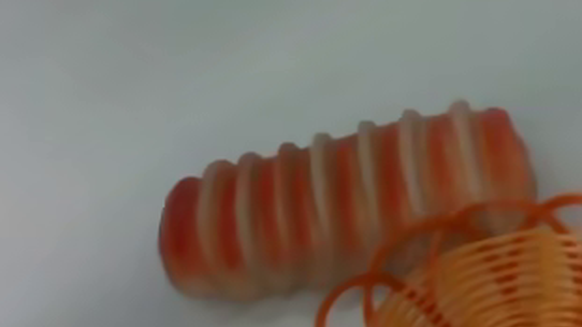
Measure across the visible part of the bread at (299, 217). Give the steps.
Physical span ~ 14.2 cm
Edge pixels: (162, 254), (529, 157)
Span in the image = sqrt((529 - 162)**2 + (254 - 157)**2) = 380 px
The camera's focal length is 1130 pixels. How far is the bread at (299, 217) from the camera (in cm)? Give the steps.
Distance from the camera = focal length * physical span / span in the image = 1130 * 14.2 / 380 = 42.2 cm
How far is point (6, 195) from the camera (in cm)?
55.6
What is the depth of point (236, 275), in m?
0.422
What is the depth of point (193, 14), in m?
0.629
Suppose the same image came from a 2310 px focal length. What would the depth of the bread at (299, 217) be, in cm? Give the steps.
Distance from the camera = focal length * physical span / span in the image = 2310 * 14.2 / 380 = 86.3 cm
